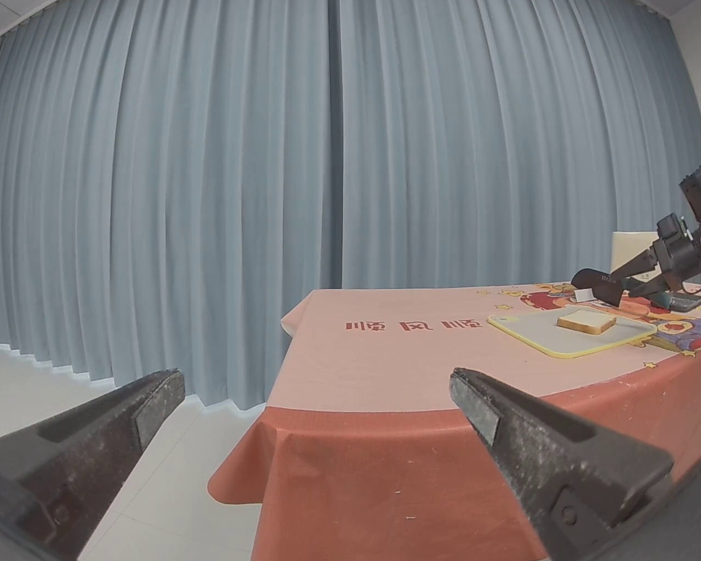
Q1. Please tell me the depth of the spot at pixel (444, 159) as seen from the camera. (Unit: feet) Leave out the unit.
A1. 4

Q2. which one is more distant the spot at pixel (348, 492) or the spot at pixel (170, 328)
A2. spot at pixel (170, 328)

Q3. how about the spot at pixel (540, 121), is it farther than 2 feet from the camera
A3. Yep

Q4. between the spot at pixel (482, 396) and the spot at pixel (324, 271) which is further from camera
A4. spot at pixel (324, 271)

